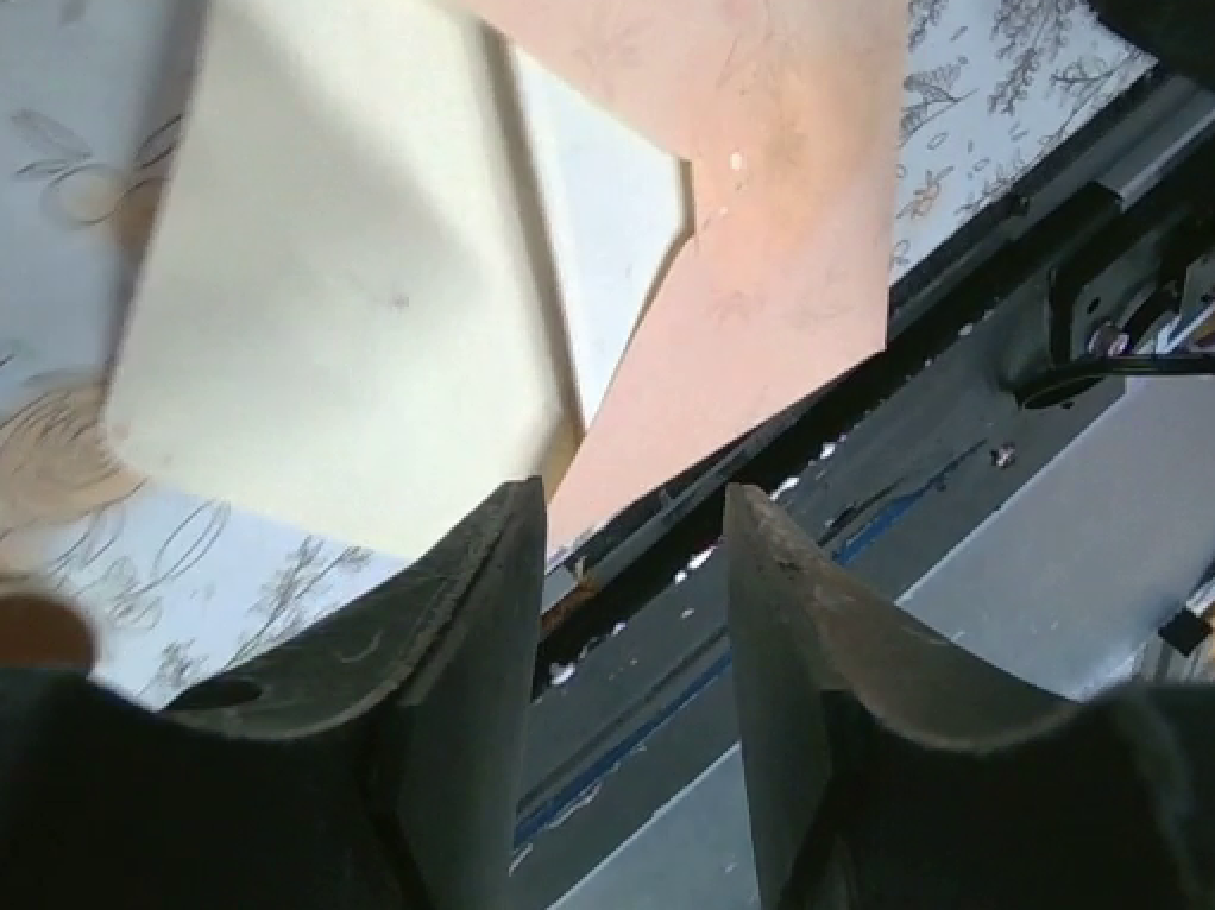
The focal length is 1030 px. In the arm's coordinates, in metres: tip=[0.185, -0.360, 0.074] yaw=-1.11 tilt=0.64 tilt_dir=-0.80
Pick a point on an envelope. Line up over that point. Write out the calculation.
Envelope: pixel (514, 267)
Where the gripper would land: (433, 299)
Gap right in the picture ≈ 0.016 m
Gap up in the picture ≈ 0.001 m
Picture right, in the arm's axes = (cos(yaw), sin(yaw)) = (cos(-1.11), sin(-1.11)) = (0.445, -0.896)
Picture up, in the arm's axes = (-sin(yaw), cos(yaw)) = (0.896, 0.445)
Move = gap right × picture right + gap up × picture up = 0.016 × (0.445, -0.896) + 0.001 × (0.896, 0.445) = (0.008, -0.014) m
Goal = tip + move = (0.185, -0.360) + (0.008, -0.014) = (0.193, -0.374) m
Length of the move = √(0.008² + (-0.014)²) = 0.016 m
Lined up before moving (within 0.02 m)? 0.016 < 0.02, so yes
